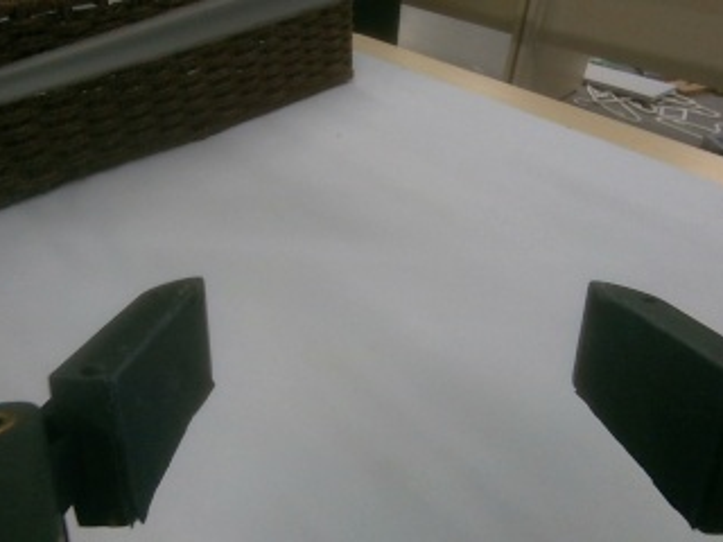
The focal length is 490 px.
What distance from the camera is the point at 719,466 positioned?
0.068 m

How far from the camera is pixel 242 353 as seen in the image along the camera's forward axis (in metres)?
0.249

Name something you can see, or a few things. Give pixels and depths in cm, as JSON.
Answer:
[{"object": "basket", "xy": [152, 91], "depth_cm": 37.0}]

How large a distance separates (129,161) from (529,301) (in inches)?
12.48

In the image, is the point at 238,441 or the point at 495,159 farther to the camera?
the point at 495,159

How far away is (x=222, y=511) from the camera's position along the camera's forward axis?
19.1 cm

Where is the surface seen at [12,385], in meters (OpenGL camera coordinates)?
(-0.169, -0.055, -0.231)

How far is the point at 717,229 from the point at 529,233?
0.417ft

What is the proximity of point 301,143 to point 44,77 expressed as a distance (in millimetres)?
187

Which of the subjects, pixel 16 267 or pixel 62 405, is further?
pixel 16 267

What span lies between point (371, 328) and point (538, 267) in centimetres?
11.4

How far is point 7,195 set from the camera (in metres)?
0.333

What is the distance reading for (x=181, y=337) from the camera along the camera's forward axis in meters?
0.086

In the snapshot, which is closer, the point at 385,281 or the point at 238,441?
the point at 238,441

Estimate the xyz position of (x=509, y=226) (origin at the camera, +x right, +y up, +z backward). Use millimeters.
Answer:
(98, 29, -331)

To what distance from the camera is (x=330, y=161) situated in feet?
1.281

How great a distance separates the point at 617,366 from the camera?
0.089 metres

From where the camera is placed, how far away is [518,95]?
53.3cm
